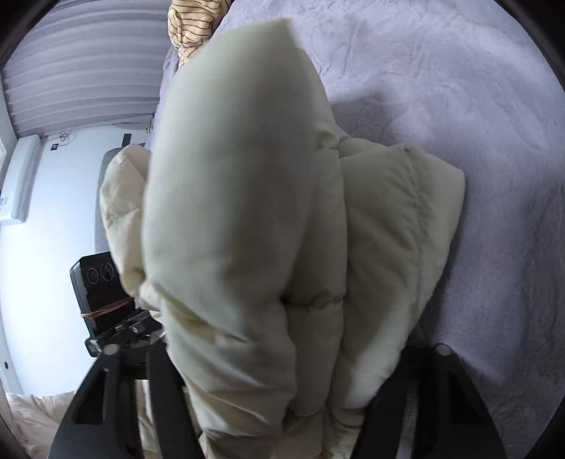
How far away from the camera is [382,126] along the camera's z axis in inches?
3.44

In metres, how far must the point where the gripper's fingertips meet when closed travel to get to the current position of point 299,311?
0.076

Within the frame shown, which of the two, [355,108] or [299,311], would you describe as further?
[355,108]

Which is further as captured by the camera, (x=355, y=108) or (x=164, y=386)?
(x=355, y=108)

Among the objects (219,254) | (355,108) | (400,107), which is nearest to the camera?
(219,254)

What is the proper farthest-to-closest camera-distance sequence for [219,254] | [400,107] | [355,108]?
[355,108] > [400,107] > [219,254]

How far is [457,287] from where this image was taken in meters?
0.065

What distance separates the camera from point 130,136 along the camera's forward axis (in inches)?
69.16

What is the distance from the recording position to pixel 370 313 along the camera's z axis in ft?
0.181

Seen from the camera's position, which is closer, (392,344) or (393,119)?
(392,344)

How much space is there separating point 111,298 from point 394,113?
1.216ft

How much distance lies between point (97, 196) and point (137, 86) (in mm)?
1047

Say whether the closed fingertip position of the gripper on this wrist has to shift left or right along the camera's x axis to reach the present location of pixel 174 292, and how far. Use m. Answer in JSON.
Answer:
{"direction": "left", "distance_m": 0.026}

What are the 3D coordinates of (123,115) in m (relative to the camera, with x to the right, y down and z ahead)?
(-1.605, -1.303, 1.556)

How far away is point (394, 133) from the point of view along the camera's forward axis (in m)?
0.083

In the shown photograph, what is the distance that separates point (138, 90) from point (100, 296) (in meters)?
2.081

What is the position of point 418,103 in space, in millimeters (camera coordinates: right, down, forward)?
(66, -63, 69)

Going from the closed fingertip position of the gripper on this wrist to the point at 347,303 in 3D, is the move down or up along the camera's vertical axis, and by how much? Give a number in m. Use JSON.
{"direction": "up", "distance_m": 0.018}

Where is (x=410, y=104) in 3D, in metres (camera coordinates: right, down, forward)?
(0.063, -0.064, 0.073)

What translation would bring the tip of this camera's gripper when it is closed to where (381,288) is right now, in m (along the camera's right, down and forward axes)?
(0.028, -0.023, -0.076)

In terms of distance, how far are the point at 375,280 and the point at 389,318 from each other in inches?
0.49

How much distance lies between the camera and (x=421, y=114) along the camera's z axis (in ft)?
0.228

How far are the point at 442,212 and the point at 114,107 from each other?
8.125 ft

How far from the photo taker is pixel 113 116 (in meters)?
1.481

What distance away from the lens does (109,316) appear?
22.3 centimetres

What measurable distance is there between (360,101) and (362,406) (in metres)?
0.142

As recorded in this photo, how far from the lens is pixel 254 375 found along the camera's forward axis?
45 millimetres
